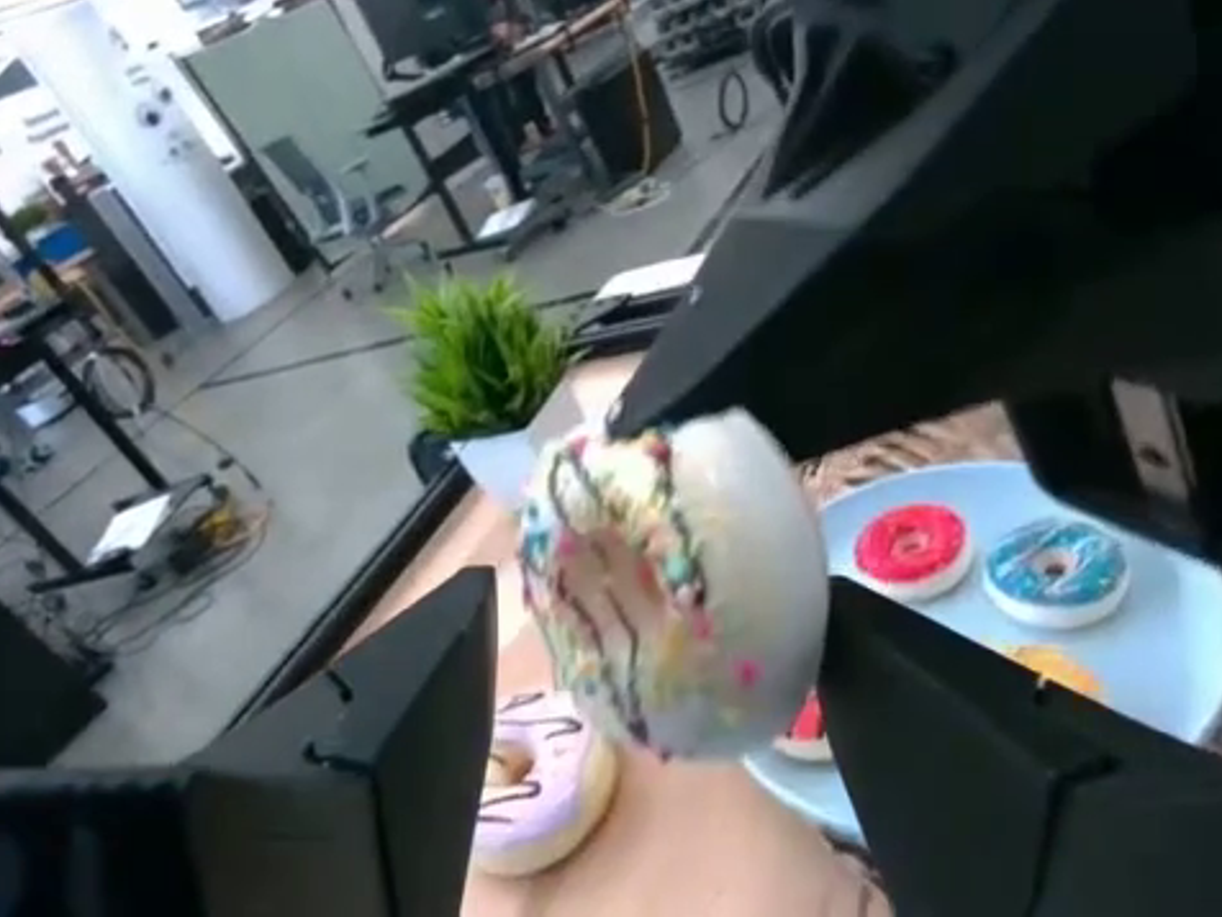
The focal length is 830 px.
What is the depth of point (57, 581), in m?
2.821
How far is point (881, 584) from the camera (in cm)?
36.9
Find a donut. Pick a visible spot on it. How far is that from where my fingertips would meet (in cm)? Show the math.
Where the fingertips would meet: pixel (664, 614), depth ~ 11.0 cm
Donut: pixel (673, 571), depth ~ 9.5 cm
Forward = object depth - fingertip depth = 9.5 - 11.0 = -1.5 cm
Right of the fingertips ~ 0.0 cm
Down from the fingertips ~ -0.7 cm
Distance = sqrt(forward**2 + right**2 + down**2) = sqrt((-1.5)**2 + 0.0**2 + (-0.7)**2) = 1.7 cm
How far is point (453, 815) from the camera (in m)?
0.087
